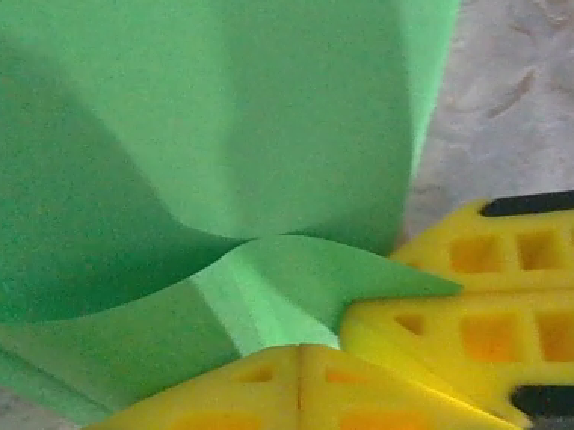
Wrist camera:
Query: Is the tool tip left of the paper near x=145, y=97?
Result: no
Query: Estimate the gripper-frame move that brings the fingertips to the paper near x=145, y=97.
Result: left 0.8 inches, up 1.8 inches, forward 0.2 inches
